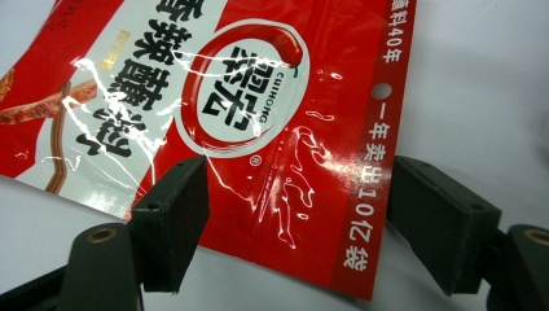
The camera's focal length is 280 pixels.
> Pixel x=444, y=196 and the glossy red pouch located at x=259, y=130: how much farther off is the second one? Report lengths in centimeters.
About 5.8 centimeters.
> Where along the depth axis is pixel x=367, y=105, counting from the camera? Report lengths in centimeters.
About 11.6 centimeters.
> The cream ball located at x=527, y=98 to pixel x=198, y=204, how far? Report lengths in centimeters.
I can't find the cream ball in this picture.
